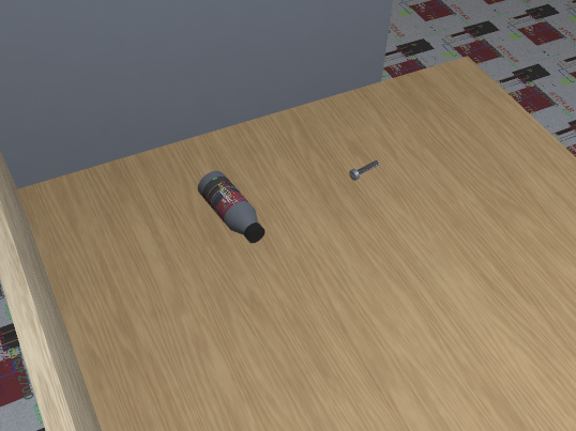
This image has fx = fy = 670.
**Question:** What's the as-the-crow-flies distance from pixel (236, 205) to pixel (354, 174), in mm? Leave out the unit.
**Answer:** 219

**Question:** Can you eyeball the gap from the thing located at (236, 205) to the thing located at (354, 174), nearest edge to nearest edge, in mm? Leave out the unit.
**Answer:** 187

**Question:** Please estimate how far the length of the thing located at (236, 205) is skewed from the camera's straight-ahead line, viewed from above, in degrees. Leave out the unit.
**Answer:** 35

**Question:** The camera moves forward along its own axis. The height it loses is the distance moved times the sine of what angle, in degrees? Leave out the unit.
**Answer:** 48

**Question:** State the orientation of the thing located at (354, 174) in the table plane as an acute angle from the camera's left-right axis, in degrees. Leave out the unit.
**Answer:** 35

